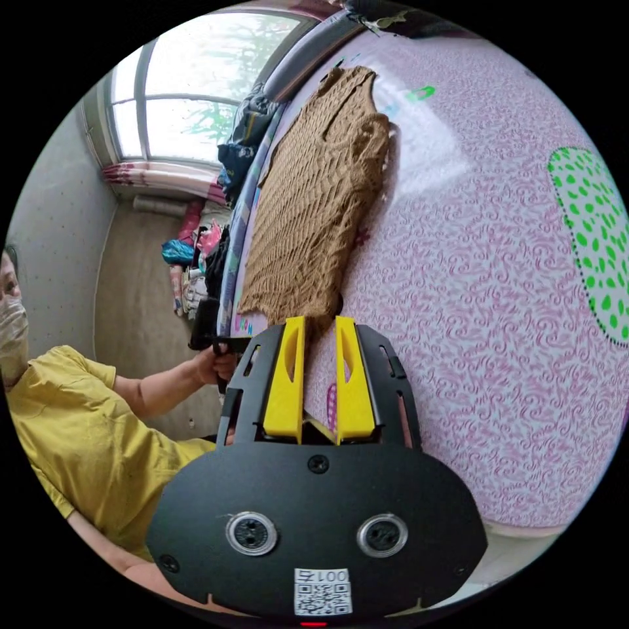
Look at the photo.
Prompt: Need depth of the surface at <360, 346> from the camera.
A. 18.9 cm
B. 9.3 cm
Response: B

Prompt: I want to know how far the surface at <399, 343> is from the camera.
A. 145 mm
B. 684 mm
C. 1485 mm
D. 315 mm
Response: A

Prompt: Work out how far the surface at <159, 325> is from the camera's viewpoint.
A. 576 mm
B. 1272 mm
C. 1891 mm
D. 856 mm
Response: C

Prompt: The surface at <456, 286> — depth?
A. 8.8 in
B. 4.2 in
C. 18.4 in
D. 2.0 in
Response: B

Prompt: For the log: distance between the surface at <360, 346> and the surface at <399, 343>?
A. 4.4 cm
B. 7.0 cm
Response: B

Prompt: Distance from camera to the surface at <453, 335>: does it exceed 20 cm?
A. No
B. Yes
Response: A

